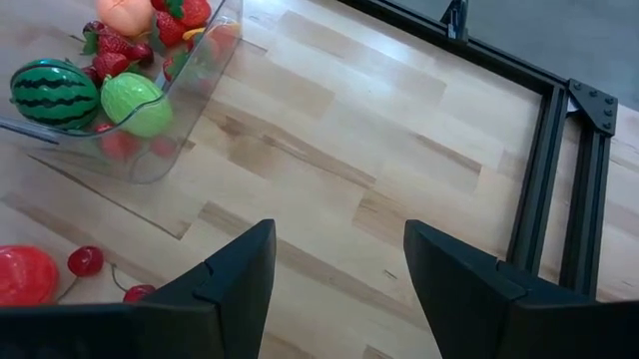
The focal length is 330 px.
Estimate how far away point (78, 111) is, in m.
0.280
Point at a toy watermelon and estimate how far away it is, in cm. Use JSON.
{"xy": [54, 91], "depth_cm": 26.5}
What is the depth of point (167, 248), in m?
0.282
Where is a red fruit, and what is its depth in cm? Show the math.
Position in the image: (85, 260)
Endpoints: (85, 246), (85, 276)
Apparent span = 276 - 246 = 30 px
Physical span ≈ 2.3 cm
Distance from the camera = focal length × physical span / apparent span = 330 × 2.3 / 30 = 25.3 cm
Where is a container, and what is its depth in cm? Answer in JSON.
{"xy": [38, 36], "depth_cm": 35.4}
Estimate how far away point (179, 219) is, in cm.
29.4
